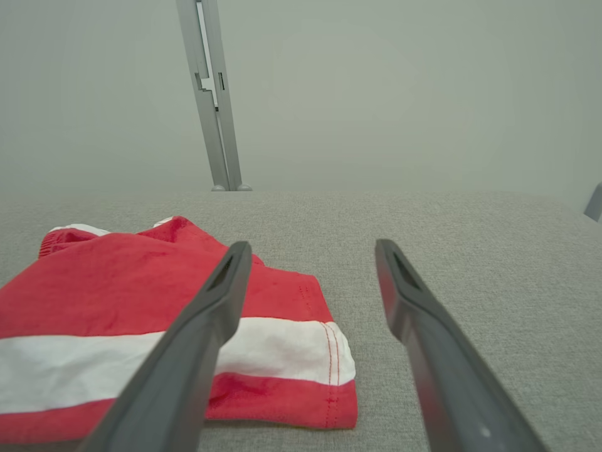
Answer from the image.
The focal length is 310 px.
i need the depth for the back wall at 402,94
Measure in inches. Roughly is fine.
27
How far apart, point to point, are the point at 533,129 and the back wall at 402,94 (inches)? Roughly is fine.
13
What is the distance between the camera and the point at 533,129 (inches)? Roughly is fine.
28
